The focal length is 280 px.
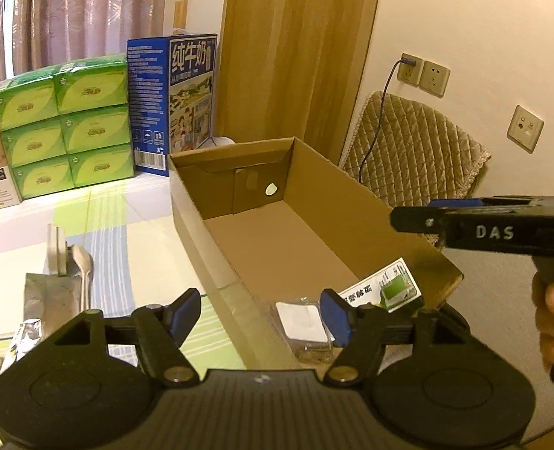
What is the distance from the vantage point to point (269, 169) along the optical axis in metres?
0.463

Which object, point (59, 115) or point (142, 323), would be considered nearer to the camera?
point (142, 323)

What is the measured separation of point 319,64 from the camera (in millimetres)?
730

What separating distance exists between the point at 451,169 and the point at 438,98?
213 mm

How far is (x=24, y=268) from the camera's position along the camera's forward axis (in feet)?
0.982

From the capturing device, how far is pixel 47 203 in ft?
1.358

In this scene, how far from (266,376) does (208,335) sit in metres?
0.275

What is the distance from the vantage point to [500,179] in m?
0.543

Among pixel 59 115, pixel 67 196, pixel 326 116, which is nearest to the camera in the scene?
pixel 59 115

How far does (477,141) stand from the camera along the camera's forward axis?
57.5 cm

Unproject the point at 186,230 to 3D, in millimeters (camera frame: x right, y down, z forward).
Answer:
(-114, 7, 343)

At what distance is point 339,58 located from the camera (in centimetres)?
74.9

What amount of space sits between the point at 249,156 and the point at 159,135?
0.657 feet

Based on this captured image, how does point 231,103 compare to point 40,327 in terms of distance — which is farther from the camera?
point 231,103

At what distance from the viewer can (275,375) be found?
0.199ft

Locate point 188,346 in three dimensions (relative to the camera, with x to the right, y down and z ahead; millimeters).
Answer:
(-100, 139, 290)

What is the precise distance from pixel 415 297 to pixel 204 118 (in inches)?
23.51

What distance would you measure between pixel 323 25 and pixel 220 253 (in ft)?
2.448

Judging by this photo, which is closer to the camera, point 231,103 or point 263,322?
point 263,322

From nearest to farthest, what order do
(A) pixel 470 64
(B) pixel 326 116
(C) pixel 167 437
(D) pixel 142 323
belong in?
(C) pixel 167 437 → (D) pixel 142 323 → (A) pixel 470 64 → (B) pixel 326 116

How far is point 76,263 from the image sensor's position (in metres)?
0.311

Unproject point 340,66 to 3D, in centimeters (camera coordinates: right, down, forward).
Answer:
(20.6, -49.6, 77.2)

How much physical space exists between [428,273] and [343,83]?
0.739 metres
